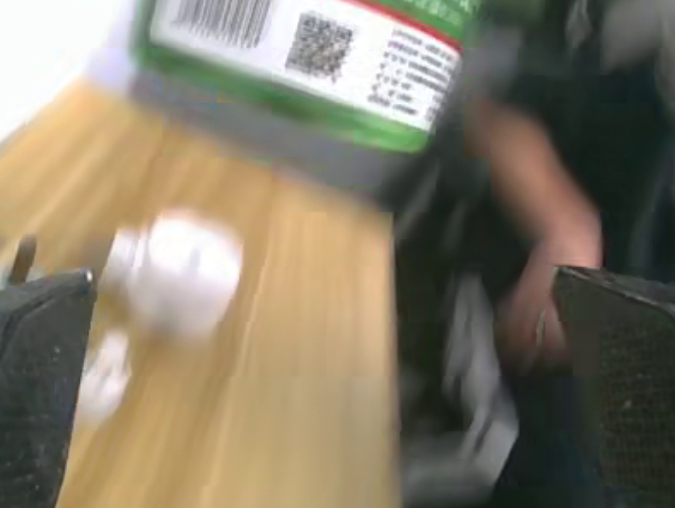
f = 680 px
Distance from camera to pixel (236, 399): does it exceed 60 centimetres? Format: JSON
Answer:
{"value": false}
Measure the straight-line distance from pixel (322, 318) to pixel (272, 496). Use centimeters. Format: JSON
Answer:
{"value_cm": 15.1}
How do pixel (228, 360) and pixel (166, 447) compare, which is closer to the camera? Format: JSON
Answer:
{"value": "pixel (166, 447)"}
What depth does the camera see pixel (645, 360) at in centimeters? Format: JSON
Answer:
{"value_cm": 8.4}
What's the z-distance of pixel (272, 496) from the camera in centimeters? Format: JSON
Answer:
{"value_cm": 32.1}
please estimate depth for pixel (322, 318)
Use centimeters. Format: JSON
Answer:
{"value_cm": 45.2}
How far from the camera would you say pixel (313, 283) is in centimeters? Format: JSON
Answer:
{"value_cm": 48.2}
